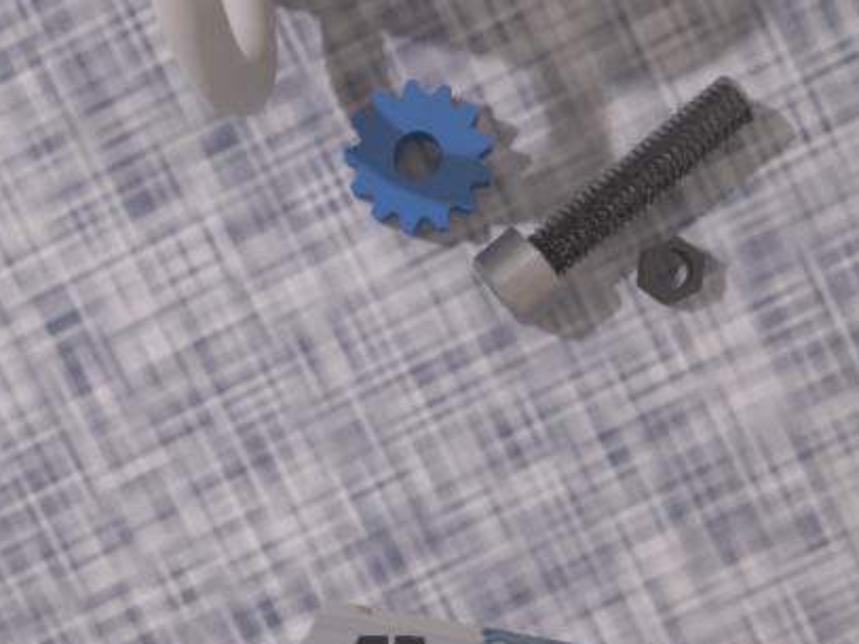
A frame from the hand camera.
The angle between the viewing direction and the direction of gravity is 3°.
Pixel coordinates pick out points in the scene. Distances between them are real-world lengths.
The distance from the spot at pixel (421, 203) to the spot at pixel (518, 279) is 2.7 cm.
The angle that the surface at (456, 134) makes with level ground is 0°.
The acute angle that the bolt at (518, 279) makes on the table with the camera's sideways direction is 39°.
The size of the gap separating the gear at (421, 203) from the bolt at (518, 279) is 0.8 cm.
